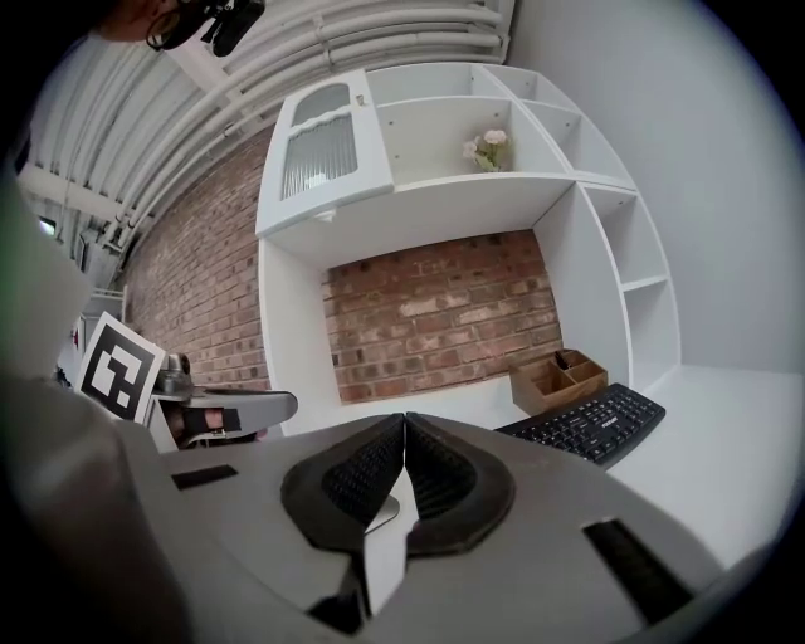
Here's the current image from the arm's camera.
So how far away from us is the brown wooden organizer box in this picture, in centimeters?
42.1
